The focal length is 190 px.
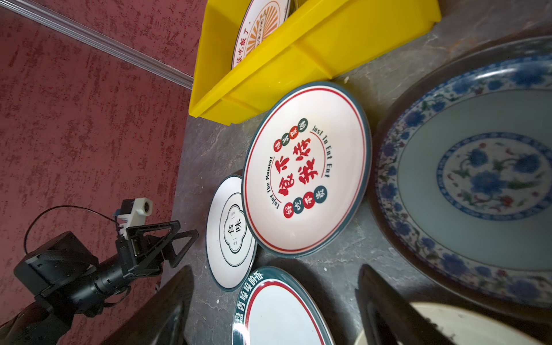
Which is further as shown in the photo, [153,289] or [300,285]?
[153,289]

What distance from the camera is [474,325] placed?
0.371ft

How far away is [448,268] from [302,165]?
0.16m

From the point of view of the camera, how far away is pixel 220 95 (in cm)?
28.0

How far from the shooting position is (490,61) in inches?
5.10

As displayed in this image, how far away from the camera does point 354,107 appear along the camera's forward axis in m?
0.19

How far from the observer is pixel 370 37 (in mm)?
177

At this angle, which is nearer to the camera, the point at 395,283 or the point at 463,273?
the point at 463,273

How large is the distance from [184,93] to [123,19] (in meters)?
0.28

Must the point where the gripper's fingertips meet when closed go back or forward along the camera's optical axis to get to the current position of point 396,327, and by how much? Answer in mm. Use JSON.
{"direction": "back", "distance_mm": 29}

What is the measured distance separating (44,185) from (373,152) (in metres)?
0.81

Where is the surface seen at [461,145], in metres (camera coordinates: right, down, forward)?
(0.137, -0.015, 0.141)

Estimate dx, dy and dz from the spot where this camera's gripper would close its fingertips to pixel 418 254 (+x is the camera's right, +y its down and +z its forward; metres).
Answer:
(0.107, 0.009, 0.046)

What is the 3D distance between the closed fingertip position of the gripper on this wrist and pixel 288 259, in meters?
0.17

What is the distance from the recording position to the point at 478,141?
0.13 meters

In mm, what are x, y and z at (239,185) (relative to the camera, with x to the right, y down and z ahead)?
(-61, 29, 354)

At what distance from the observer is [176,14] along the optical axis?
53.3 cm

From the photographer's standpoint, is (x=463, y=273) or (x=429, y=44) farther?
(x=429, y=44)

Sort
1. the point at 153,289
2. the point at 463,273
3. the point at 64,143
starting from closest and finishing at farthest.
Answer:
the point at 463,273 → the point at 64,143 → the point at 153,289

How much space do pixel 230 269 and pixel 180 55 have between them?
0.69m

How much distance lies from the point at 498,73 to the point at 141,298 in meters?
0.93

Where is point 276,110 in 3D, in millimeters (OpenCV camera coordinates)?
(6, -80, 291)

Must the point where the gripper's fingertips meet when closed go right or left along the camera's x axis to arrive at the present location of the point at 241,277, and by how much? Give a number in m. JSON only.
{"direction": "left", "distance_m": 0.047}

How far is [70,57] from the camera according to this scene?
1.950ft

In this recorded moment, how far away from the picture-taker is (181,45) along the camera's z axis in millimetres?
642

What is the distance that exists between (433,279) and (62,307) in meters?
0.48

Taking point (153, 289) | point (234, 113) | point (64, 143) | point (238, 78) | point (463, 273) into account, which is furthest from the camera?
point (153, 289)
